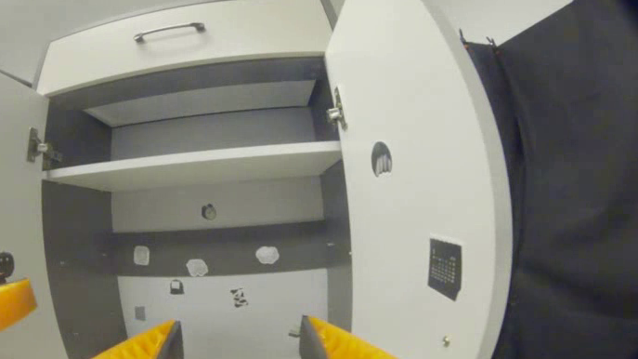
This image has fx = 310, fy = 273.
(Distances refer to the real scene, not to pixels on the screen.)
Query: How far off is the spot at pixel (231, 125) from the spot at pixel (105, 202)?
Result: about 0.303 meters
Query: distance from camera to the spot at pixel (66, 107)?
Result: about 0.336 meters
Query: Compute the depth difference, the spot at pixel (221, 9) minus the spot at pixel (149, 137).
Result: about -0.159 meters
